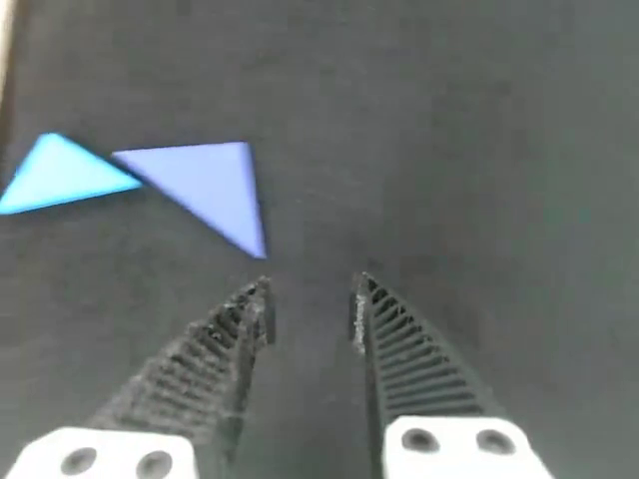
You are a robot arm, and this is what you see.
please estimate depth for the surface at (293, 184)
Depth: 19.4cm.
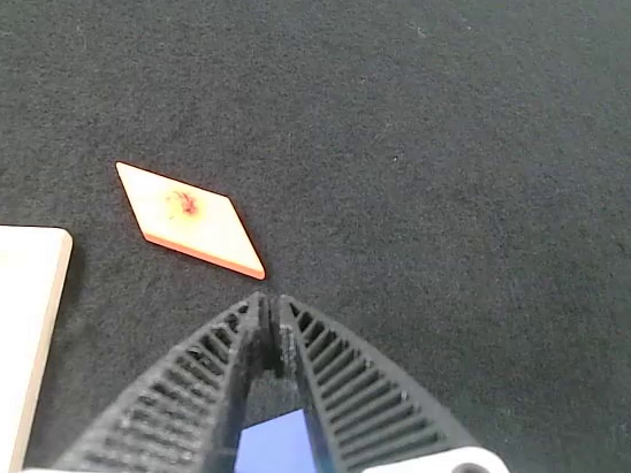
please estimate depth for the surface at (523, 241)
Depth: 21.5cm.
